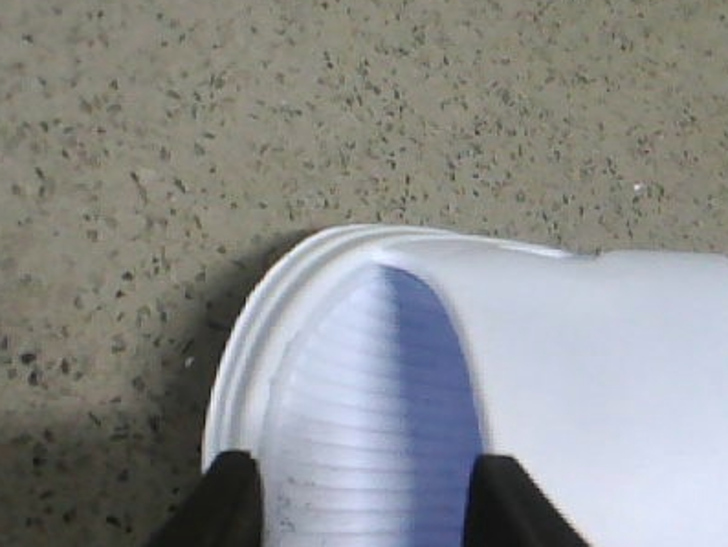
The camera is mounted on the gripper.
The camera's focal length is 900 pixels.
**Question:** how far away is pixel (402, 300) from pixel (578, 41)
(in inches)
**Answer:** 5.9

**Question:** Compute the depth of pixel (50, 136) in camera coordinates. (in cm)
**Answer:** 18.4

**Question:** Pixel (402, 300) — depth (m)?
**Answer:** 0.191

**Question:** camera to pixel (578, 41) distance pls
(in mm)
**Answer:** 300

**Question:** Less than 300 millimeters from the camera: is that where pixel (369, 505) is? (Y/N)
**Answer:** Y

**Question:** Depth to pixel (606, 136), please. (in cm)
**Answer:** 29.3

